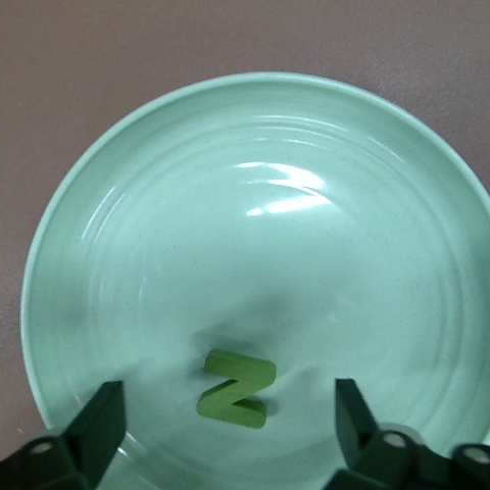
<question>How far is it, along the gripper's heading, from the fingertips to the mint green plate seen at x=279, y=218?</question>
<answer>1.7 cm</answer>
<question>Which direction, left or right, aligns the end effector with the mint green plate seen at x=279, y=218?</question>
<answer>right</answer>
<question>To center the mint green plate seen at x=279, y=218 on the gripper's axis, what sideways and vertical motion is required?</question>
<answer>2.1 cm right, then 7.0 cm up</answer>
